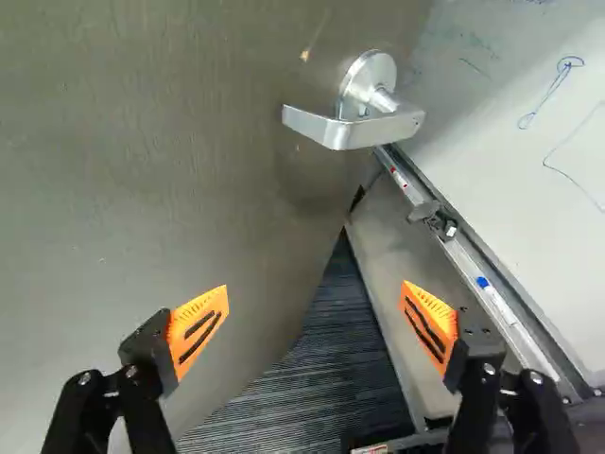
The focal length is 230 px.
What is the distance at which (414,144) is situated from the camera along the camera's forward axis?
84.3 cm

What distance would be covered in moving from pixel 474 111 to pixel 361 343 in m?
0.996

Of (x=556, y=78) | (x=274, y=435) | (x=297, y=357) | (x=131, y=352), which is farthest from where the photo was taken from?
(x=297, y=357)

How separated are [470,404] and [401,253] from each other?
1.077m

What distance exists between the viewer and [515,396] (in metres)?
0.100

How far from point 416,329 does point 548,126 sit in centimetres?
58.2

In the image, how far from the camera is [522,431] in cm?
9.4

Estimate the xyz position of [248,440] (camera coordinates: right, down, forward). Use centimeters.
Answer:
(-21.6, 69.2, 75.4)

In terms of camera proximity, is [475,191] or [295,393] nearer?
[475,191]

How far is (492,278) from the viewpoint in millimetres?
548

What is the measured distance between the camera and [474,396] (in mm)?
91

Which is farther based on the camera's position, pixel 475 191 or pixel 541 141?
pixel 475 191

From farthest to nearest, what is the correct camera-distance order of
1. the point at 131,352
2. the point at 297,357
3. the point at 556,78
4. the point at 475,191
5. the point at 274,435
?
the point at 297,357
the point at 274,435
the point at 475,191
the point at 556,78
the point at 131,352

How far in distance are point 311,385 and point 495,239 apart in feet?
2.723

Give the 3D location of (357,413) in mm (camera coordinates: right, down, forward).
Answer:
(181, 696, 878)

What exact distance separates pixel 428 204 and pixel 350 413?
83.6 centimetres

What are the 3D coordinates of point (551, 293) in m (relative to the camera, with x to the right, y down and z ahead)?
(0.489, 0.116, 0.448)

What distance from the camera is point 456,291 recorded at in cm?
79.8

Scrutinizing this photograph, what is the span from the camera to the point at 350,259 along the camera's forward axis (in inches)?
56.17

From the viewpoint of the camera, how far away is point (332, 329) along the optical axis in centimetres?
108.9

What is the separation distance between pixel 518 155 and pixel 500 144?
0.189ft

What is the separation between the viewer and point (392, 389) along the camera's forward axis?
970 millimetres
